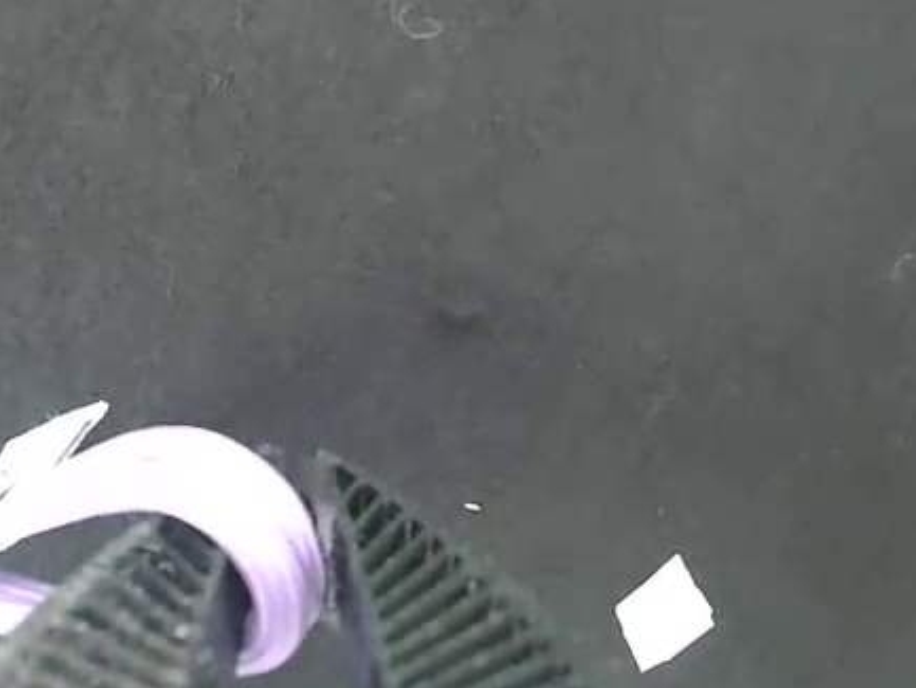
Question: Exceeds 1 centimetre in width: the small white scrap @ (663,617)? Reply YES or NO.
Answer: YES

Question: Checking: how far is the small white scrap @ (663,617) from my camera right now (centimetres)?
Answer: 24.5 centimetres

